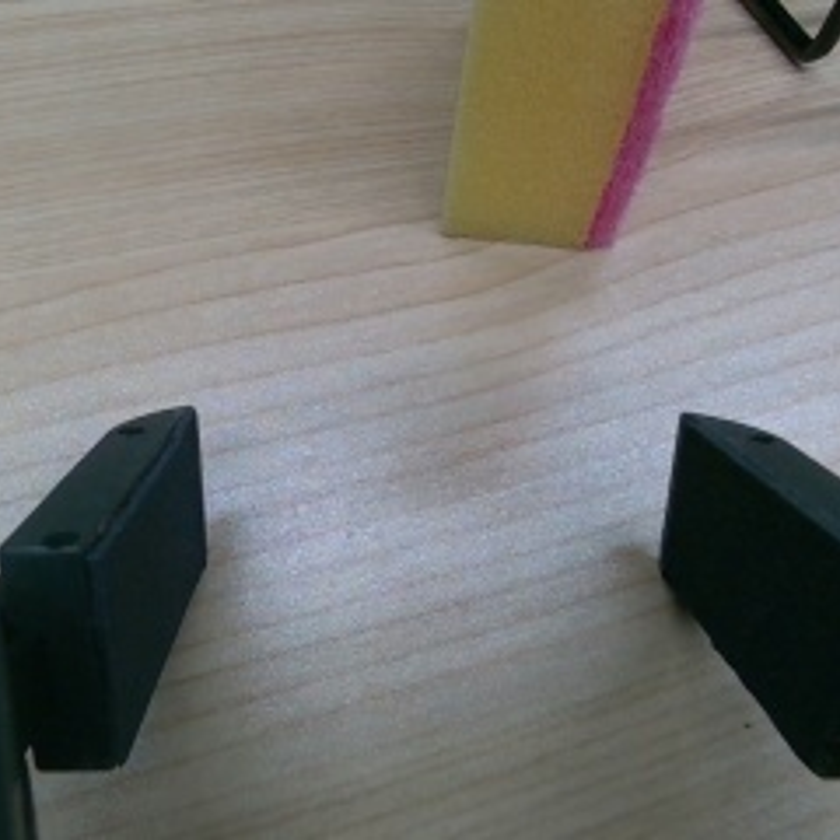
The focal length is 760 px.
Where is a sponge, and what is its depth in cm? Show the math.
Position in the image: (572, 61)
Edges: (458, 102), (656, 129)
Apparent size = √((656 - 458)² + (129 - 102)²) = 200 px
True size ≈ 3.0 cm
Distance = focal length × true size / apparent size = 760 × 3.0 / 200 = 11.4 cm
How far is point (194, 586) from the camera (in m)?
0.098
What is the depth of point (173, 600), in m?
0.082
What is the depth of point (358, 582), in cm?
10.6
